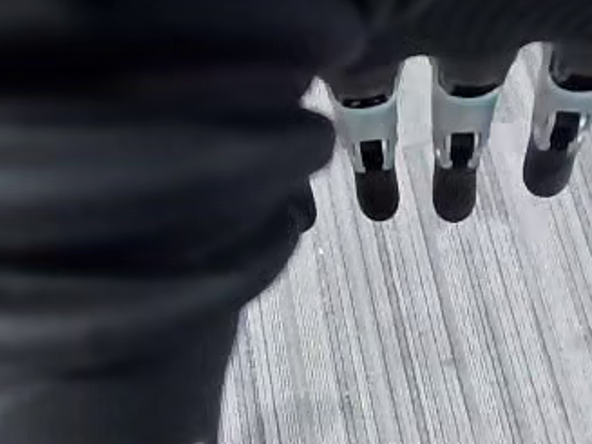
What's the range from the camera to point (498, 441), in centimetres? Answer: 55.1 centimetres.
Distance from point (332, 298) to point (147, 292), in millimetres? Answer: 588 millimetres.
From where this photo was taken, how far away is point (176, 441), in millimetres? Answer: 69 millimetres.
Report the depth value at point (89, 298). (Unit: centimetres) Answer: 5.7 centimetres.
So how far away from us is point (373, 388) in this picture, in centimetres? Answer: 60.2 centimetres.
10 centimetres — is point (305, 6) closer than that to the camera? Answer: Yes.
